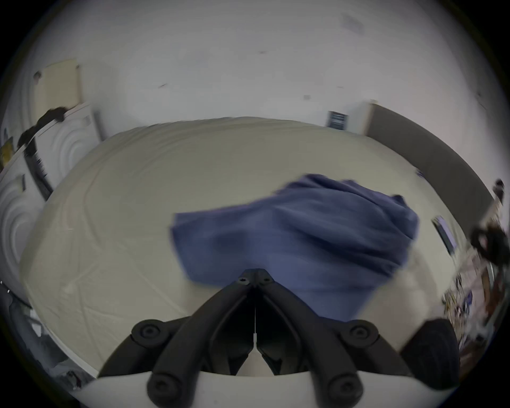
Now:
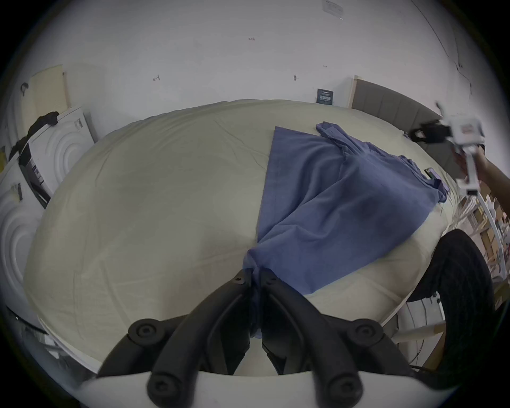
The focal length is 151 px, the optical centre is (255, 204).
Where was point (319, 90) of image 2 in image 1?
[331, 112]
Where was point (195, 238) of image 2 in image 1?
[137, 294]
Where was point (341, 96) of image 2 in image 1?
[355, 121]
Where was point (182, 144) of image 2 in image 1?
[159, 174]
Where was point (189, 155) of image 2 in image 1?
[159, 192]
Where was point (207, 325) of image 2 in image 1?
on the gripper
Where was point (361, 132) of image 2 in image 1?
[368, 170]
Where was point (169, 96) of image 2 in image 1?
[175, 105]
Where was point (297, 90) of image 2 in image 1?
[308, 111]
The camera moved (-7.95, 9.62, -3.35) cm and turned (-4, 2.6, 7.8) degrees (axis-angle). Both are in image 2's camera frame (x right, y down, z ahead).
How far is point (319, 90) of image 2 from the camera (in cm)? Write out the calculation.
Match in image 1: (331, 112)
Lens distortion: too large to triangulate
Estimated depth ≈ 93.8 cm
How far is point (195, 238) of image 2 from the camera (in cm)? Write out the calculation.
Match in image 1: (137, 294)
Lens distortion: too large to triangulate
Estimated depth ≈ 18.1 cm
